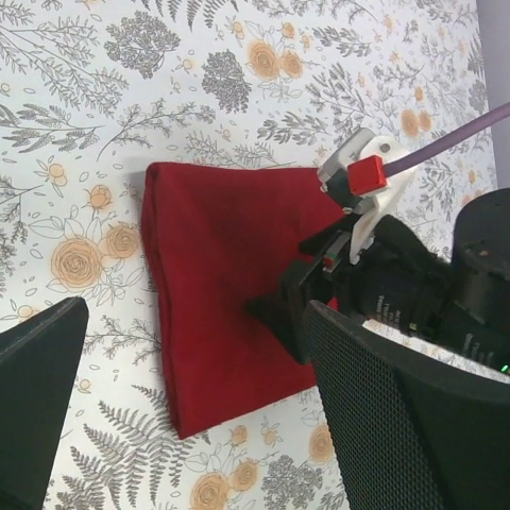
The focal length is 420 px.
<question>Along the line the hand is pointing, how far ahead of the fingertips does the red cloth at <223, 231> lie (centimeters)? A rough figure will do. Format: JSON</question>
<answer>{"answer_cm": 18}</answer>
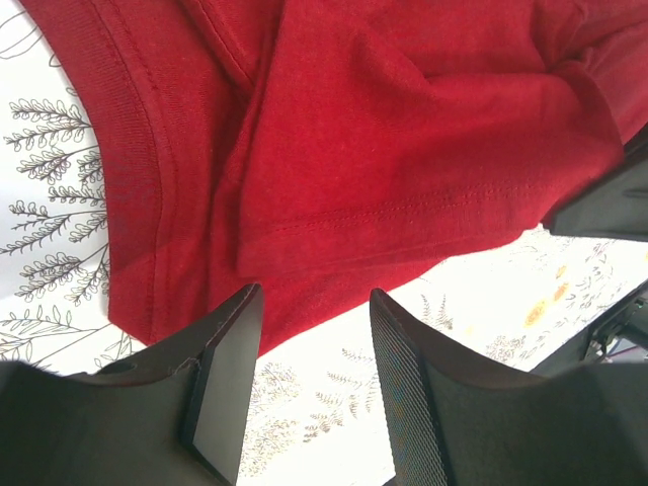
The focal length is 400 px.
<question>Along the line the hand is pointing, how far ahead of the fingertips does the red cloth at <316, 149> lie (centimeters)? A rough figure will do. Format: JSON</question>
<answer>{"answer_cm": 6}</answer>
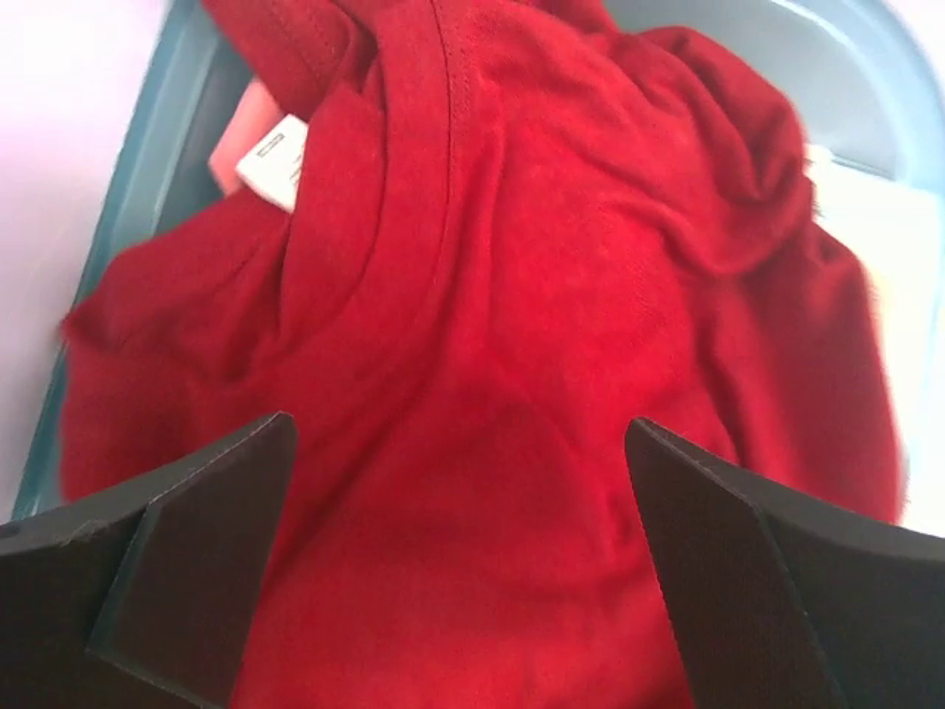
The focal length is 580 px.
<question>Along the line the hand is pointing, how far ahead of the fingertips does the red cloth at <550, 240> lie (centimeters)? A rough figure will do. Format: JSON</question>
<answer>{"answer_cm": 7}</answer>
